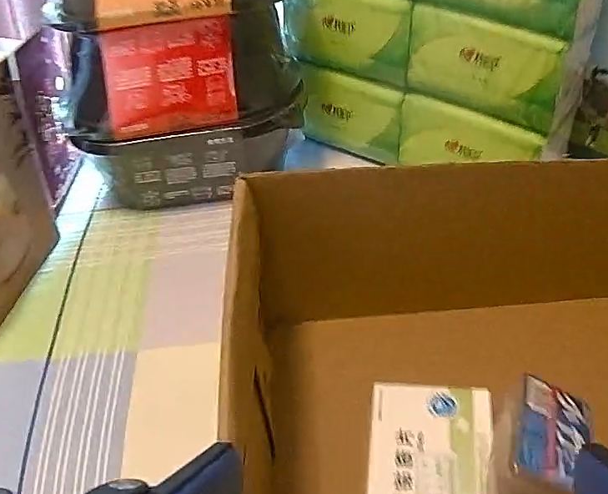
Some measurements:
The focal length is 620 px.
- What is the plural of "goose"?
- Geese
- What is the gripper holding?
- The gripper doesn't appear to be holding anything.
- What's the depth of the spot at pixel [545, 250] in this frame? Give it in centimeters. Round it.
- 41 centimetres
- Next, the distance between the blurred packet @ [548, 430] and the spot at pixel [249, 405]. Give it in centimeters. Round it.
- 17 centimetres
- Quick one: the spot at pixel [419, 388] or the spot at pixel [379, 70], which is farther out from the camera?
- the spot at pixel [379, 70]
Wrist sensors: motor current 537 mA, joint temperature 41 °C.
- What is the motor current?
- The motor current is 537 mA.
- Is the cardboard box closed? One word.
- No
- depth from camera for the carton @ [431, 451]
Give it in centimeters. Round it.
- 33 centimetres
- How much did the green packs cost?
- Can't tell from the photo.
